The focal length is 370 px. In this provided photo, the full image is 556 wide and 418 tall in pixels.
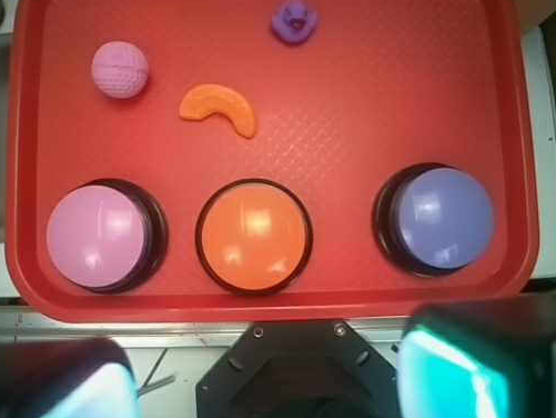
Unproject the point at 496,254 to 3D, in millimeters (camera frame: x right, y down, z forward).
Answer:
(175, 35, 286)

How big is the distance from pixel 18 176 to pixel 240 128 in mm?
175

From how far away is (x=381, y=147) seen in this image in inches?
11.39

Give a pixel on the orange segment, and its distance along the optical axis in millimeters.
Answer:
[220,107], 276 millimeters

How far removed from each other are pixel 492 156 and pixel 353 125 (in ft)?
0.381

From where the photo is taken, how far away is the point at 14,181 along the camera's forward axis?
0.268 m

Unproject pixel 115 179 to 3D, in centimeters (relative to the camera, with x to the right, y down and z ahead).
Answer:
(-12.1, -2.2, 27.0)

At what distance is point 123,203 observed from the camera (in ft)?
0.818

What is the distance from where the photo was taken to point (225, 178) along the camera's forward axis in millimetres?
282

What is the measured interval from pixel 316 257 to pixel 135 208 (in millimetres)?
136

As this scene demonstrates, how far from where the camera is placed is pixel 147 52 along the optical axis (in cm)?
28.9

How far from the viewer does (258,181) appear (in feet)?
0.897

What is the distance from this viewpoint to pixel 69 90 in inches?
11.21

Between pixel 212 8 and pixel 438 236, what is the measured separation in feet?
0.808

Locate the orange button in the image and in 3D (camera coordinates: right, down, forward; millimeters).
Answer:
(255, 235), at (-15, 17, 244)

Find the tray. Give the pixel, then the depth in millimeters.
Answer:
[269,305], 266 millimeters

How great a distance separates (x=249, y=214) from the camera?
0.245 metres
